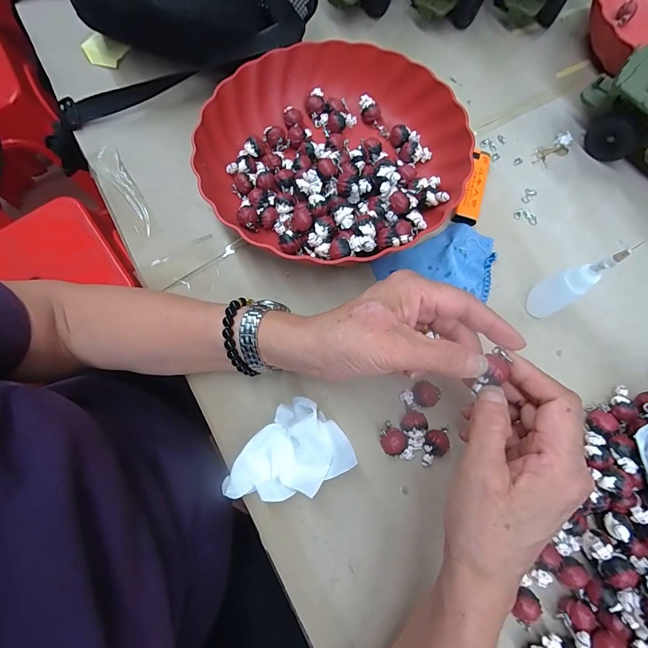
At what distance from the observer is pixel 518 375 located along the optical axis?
0.703ft

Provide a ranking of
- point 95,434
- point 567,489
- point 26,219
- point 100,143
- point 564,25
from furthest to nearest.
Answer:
point 26,219 → point 564,25 → point 100,143 → point 95,434 → point 567,489

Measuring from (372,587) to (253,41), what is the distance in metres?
0.505

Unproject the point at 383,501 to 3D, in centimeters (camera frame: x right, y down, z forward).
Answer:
(4.7, 14.0, 27.5)

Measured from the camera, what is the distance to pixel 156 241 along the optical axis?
1.126ft

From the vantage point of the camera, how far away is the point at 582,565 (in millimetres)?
249

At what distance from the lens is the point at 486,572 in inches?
7.24

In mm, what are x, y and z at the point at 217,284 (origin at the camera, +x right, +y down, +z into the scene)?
(-101, -38, 330)

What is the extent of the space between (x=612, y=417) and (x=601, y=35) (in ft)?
1.320

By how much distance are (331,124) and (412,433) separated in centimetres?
31.2

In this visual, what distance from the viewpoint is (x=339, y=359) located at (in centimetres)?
22.2

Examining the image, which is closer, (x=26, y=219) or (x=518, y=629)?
(x=518, y=629)

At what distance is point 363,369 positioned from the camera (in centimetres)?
22.1

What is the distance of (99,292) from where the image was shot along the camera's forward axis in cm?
28.6

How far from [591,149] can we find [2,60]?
1041mm

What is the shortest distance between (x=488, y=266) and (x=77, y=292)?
35.7 cm

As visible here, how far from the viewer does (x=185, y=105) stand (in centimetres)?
38.8

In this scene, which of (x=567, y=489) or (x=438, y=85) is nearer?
(x=567, y=489)

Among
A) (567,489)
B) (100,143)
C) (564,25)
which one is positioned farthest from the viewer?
(564,25)

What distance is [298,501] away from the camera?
0.276 metres

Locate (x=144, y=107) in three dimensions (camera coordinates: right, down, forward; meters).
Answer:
(-0.195, -0.234, 0.377)

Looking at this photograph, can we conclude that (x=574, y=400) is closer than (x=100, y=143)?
Yes

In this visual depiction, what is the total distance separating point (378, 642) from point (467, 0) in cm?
63.3
